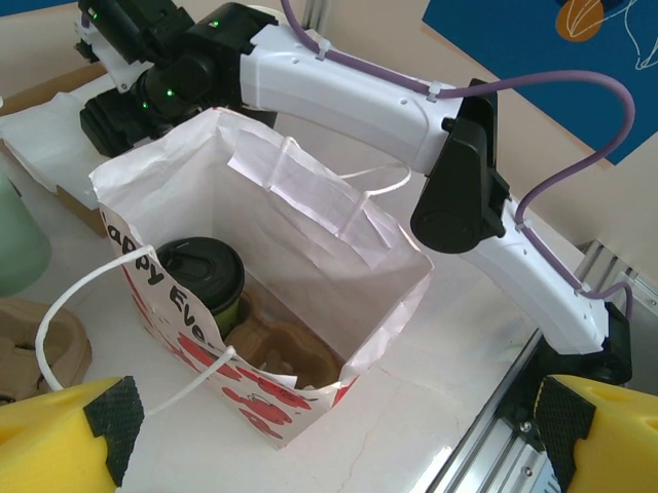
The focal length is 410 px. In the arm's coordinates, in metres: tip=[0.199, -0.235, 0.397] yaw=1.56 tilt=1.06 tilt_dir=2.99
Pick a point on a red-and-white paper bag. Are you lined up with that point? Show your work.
Red-and-white paper bag: pixel (308, 231)
Going straight down, the gripper lands at: (243, 488)
Gap right in the picture ≈ 0.023 m
Gap up in the picture ≈ 0.180 m
Picture right, in the arm's axes = (cos(yaw), sin(yaw)) = (cos(1.56), sin(1.56)) = (0.011, 1.000)
Picture up, in the arm's axes = (-sin(yaw), cos(yaw)) = (-1.000, 0.011)
Move = gap right * picture right + gap up * picture up = 0.023 * (0.011, 1.000) + 0.180 * (-1.000, 0.011) = (-0.180, 0.025) m
Target = tip + move = (0.199, -0.235) + (-0.180, 0.025) = (0.019, -0.210) m
Length of the move = sqrt((-0.180)^2 + 0.025^2) = 0.182 m
Lined up (within 0.02 m)? 0.182 >= 0.02, so no
